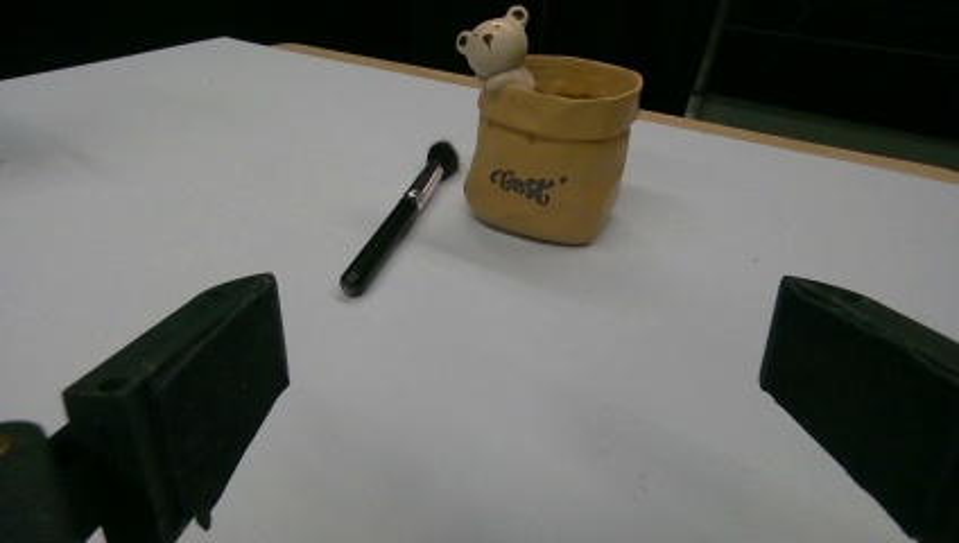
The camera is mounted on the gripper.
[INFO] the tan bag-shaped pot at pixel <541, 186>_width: 7 centimetres.
